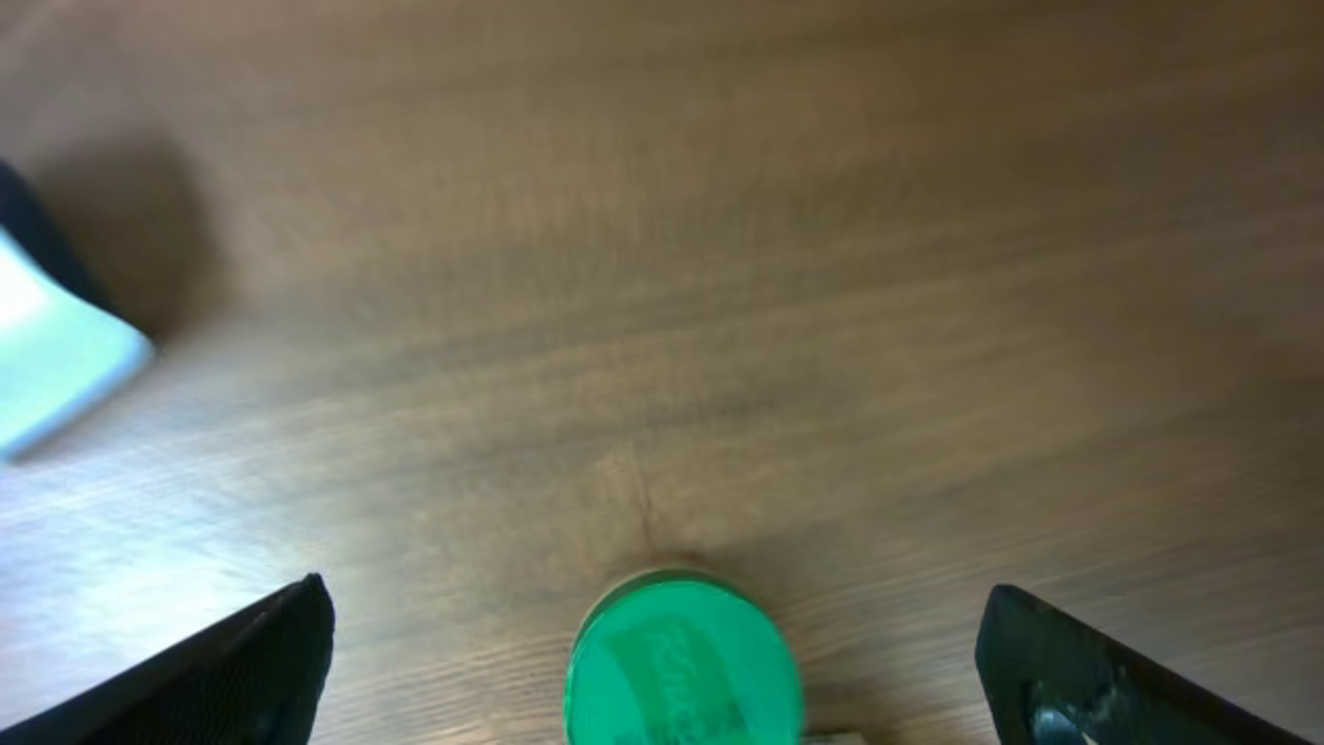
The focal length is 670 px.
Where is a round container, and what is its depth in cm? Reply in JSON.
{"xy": [683, 679], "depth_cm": 18.5}
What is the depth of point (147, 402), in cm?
27.7
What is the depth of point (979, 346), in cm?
29.2
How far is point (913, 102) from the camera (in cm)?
31.4
